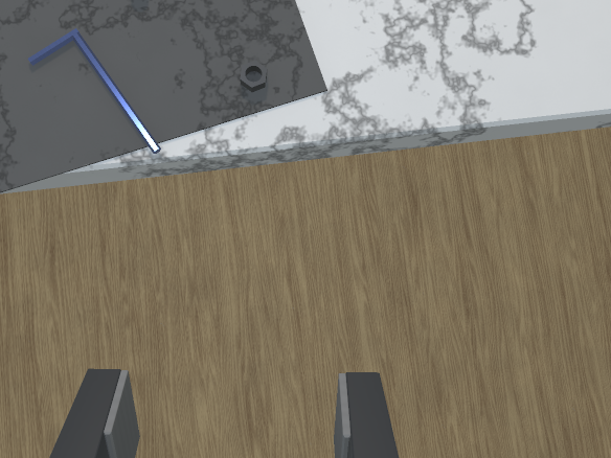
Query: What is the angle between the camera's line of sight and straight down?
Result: 11 degrees
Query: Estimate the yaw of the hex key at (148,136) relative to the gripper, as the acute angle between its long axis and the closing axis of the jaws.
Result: 54 degrees
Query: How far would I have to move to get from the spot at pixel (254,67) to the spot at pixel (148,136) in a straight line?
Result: 6.5 cm
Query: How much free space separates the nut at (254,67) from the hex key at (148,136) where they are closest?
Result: 5.3 cm
